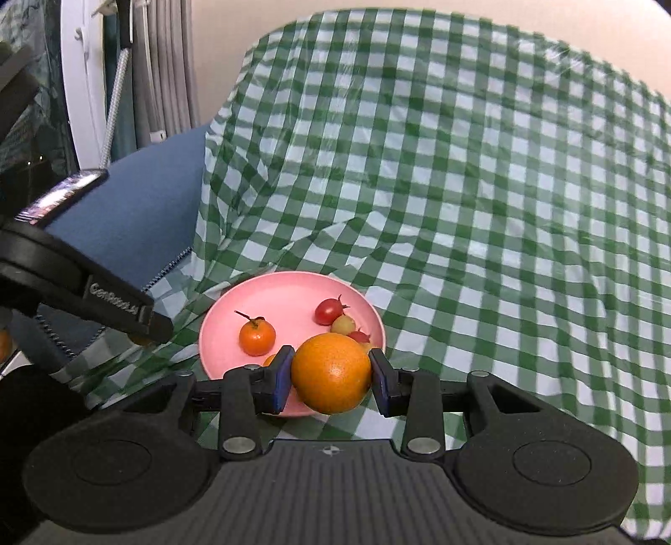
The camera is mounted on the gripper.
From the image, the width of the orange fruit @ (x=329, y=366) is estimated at 0.032 m.
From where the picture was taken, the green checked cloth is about 0.500 m away.
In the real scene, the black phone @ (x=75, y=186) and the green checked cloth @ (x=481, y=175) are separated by 0.632 m, point to point.
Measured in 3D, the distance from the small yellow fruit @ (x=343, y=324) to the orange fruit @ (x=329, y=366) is 0.227 m.
